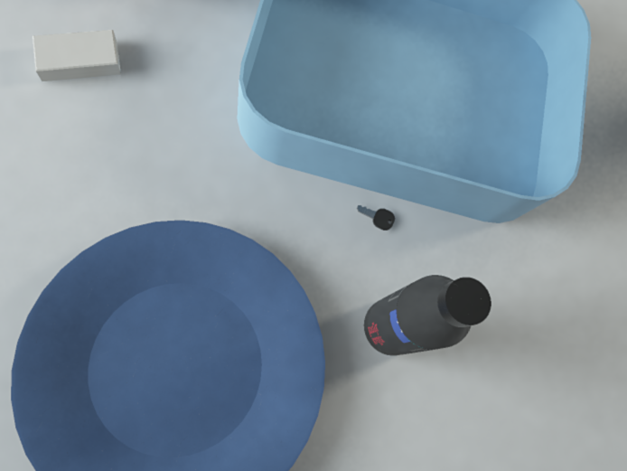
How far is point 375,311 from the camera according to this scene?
1.500ft

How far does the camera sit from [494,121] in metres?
0.561

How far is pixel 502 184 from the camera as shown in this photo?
543mm

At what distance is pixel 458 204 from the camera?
508 millimetres

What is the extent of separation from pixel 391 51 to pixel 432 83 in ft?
0.177

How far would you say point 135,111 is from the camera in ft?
1.661

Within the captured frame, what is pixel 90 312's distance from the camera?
44.7 cm

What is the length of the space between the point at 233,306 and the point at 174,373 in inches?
2.86

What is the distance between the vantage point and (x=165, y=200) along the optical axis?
1.605 feet

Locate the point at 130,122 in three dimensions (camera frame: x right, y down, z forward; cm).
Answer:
(-16.9, -10.4, 50.3)

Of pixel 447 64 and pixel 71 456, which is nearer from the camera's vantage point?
pixel 71 456

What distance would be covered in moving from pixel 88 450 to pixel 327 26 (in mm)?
445

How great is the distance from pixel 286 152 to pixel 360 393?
220 mm

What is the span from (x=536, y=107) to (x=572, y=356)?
256 millimetres

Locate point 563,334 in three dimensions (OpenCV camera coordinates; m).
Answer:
(0.236, 0.093, 0.516)

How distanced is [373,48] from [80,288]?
364mm

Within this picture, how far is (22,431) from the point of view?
0.406 m

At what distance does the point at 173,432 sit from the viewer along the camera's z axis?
438mm

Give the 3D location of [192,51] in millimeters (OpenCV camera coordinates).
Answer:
(-118, -180, 531)
